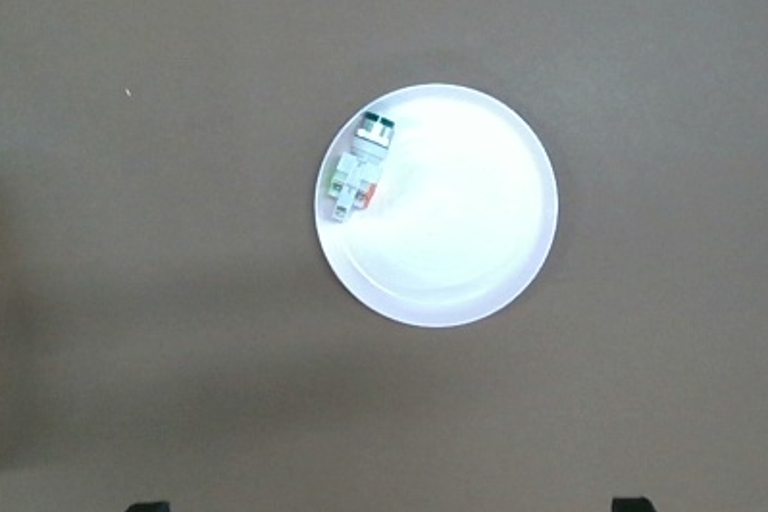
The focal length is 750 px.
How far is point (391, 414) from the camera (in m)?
0.597
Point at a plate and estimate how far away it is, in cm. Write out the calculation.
Location: (466, 241)
Edge pixels: (314, 206), (559, 206)
Span in pixels = 559 - 314 = 245 px
True span ≈ 18.5 cm
Depth = focal length × true span / span in pixels = 750 × 18.5 / 245 = 56.6 cm
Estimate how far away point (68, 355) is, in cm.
58.8
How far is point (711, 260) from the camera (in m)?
0.590
